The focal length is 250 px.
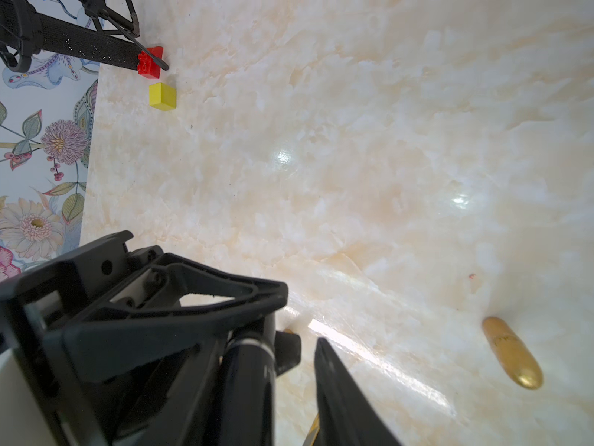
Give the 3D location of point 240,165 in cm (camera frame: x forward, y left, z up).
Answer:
(32.8, 7.9, 7.3)

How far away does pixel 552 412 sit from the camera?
0.730 feet

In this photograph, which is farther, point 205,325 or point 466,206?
point 466,206

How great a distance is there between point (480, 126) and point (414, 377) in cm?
21.8

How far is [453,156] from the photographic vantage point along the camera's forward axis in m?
0.236

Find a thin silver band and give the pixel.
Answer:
(250, 341)

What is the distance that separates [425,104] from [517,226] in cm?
12.0

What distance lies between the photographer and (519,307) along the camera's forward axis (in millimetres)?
226

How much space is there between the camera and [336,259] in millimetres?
283

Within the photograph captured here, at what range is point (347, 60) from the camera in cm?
26.7

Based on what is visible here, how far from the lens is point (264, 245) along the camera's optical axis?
319 millimetres

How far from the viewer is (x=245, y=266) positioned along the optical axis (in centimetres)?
33.3

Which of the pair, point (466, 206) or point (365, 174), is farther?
point (365, 174)

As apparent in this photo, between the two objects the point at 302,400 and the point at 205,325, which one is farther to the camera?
the point at 302,400

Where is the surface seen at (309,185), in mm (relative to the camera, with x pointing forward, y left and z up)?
(291, -12, 41)

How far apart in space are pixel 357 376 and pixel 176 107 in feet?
1.388

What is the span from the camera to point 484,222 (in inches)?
9.08
